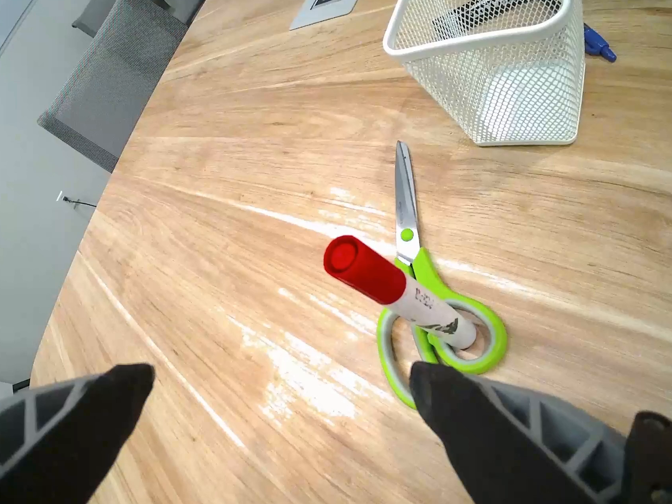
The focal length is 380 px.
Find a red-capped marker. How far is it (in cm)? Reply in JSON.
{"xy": [355, 263], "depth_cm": 13.6}
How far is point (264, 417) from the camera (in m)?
0.310
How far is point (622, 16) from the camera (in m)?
0.214
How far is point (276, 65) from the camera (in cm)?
51.2
